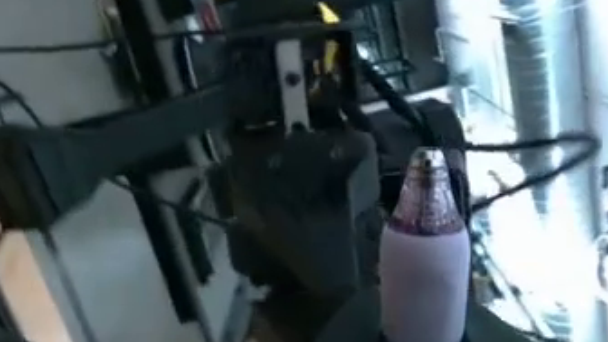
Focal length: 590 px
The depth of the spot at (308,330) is 227 millimetres.
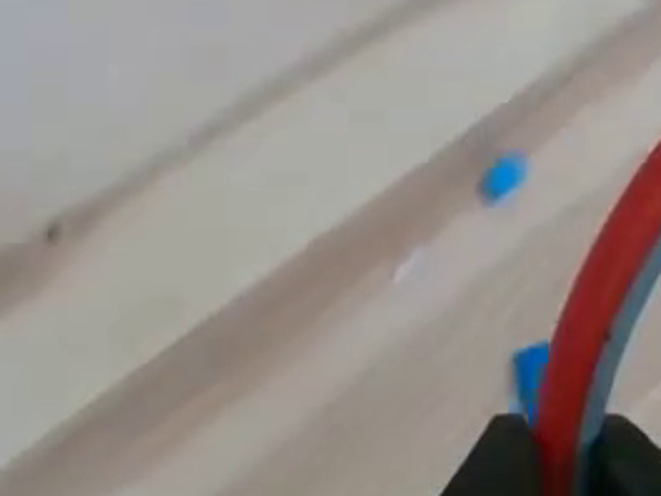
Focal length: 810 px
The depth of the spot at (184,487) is 253 millimetres.
